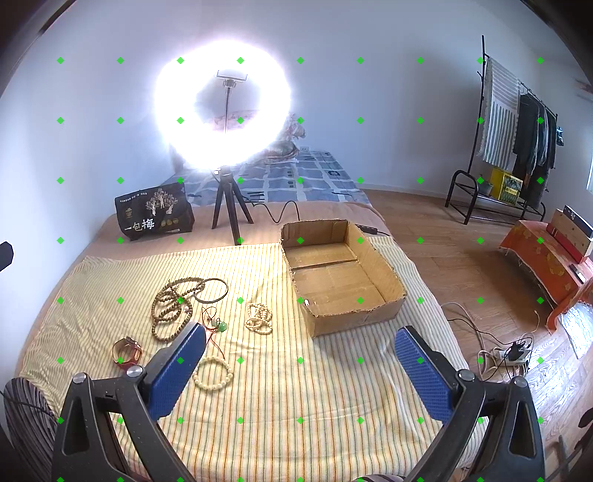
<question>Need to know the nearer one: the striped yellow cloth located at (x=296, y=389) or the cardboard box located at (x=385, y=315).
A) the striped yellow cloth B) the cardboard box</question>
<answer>A)</answer>
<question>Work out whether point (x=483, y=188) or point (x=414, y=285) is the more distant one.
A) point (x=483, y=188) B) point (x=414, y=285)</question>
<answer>A)</answer>
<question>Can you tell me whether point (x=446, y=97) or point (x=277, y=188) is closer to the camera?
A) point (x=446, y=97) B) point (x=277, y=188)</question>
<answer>B)</answer>
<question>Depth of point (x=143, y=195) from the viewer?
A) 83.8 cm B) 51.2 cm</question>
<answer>B)</answer>
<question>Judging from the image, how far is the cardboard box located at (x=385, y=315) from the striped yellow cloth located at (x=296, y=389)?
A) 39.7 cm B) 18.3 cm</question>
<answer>B)</answer>
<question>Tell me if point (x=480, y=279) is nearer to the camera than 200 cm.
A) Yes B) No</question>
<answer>A)</answer>
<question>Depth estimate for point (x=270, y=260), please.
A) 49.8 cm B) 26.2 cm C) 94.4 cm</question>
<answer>A)</answer>
